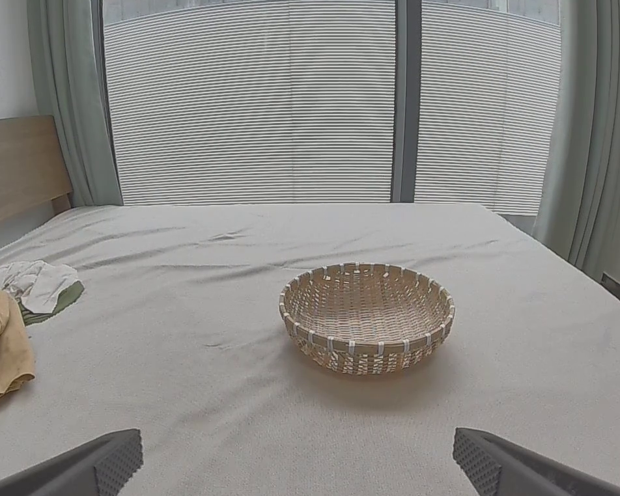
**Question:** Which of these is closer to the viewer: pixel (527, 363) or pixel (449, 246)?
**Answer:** Pixel (527, 363).

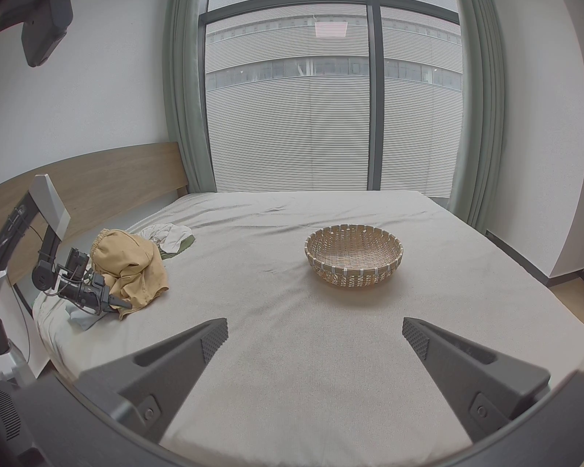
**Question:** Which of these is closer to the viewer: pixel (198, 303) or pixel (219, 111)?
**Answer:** Pixel (198, 303).

